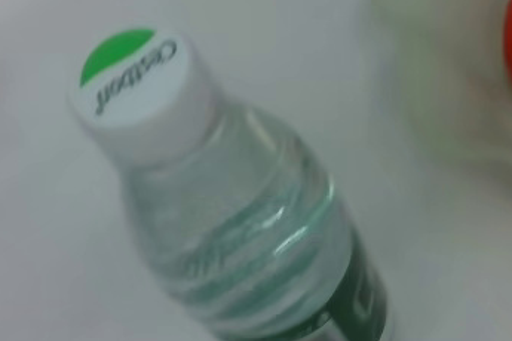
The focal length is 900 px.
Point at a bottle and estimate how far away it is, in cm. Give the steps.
Location: (244, 234)
Opposite edges: (156, 276), (315, 159)
Apparent span = sqrt((315 - 156)^2 + (276 - 159)^2) = 197 px
Actual span: about 5.5 cm
Distance from the camera = focal length * actual span / apparent span = 900 * 5.5 / 197 = 25.1 cm
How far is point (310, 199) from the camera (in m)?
0.25
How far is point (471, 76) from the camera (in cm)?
36.7
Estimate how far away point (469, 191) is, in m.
0.36
